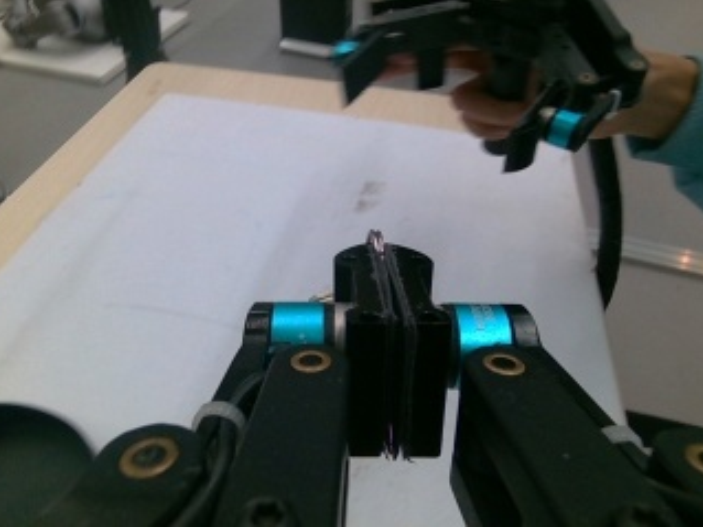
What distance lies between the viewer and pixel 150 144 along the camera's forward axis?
0.527 meters

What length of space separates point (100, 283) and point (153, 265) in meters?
0.044

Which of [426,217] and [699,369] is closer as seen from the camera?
[426,217]

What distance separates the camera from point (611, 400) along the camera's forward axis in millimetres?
348

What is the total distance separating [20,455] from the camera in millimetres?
295

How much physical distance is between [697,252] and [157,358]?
63.27 inches

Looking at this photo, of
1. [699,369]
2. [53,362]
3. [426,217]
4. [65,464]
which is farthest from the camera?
[699,369]

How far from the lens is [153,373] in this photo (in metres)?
0.340

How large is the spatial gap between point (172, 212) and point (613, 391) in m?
0.402

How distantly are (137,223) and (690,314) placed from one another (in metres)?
1.406

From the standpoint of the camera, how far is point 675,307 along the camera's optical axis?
4.300 ft

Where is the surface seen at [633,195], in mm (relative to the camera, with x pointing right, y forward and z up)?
(934, 1616, 227)

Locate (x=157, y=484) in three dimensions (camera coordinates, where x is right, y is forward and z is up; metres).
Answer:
(-0.021, 0.051, -0.024)

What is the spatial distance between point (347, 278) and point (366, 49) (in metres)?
0.184

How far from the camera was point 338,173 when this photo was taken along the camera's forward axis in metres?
0.509

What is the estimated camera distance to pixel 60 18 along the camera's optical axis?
1.882 meters

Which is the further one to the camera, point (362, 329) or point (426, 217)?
point (426, 217)

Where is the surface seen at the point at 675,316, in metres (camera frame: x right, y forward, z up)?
(0.856, 1.292, -0.140)

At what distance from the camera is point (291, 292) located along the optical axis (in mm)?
397

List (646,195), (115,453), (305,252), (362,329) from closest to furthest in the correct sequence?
1. (115,453)
2. (362,329)
3. (305,252)
4. (646,195)

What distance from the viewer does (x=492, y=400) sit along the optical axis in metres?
0.065

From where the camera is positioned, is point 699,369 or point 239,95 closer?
point 239,95

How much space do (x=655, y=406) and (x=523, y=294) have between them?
37.48 inches
